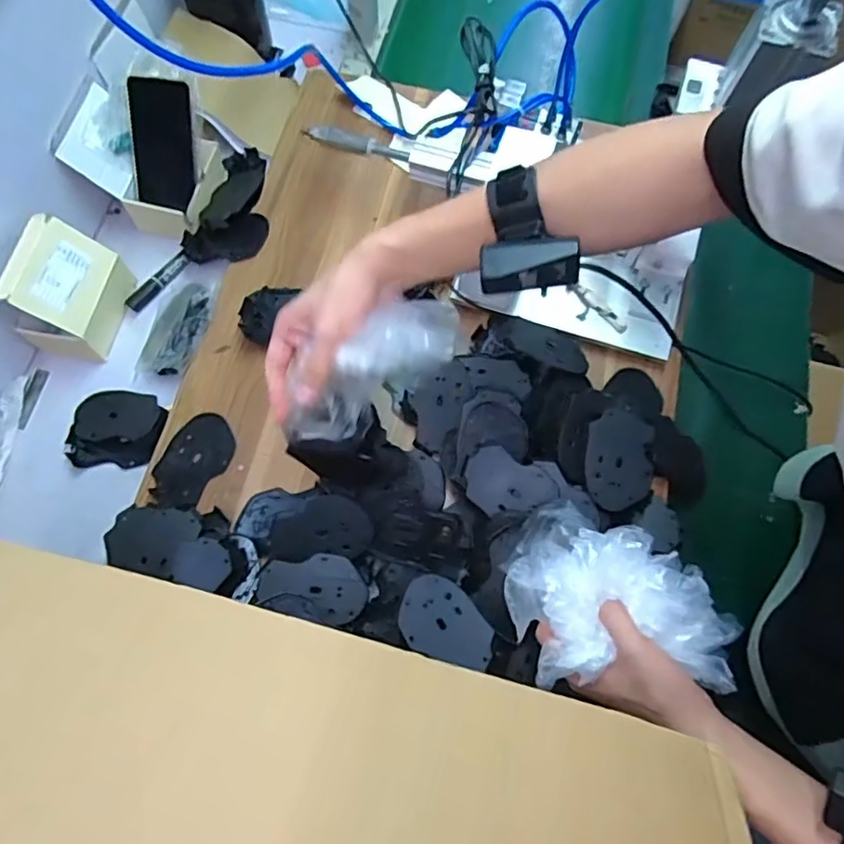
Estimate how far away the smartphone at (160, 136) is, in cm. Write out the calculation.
Opposite edges: (158, 77), (168, 209)
True size across the view ≈ 17.2 cm
Apparent size = √((168 − 158)² + (209 − 77)²) = 132 px
Focal length ≈ 590 px
Depth = focal length × true size / apparent size = 590 × 17.2 / 132 = 76.9 cm
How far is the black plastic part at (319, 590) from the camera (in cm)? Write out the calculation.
Opposite edges: (259, 574), (367, 601)
True size across the view ≈ 11.6 cm
Apparent size = √((367 − 259)² + (601 − 574)²) = 111 px
Depth = focal length × true size / apparent size = 590 × 11.6 / 111 = 61.7 cm
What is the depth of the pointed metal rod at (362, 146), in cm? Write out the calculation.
Opposite edges: (304, 130), (408, 158)
True size across the view ≈ 13.7 cm
Apparent size = √((408 − 304)² + (158 − 130)²) = 108 px
Depth = focal length × true size / apparent size = 590 × 13.7 / 108 = 74.8 cm
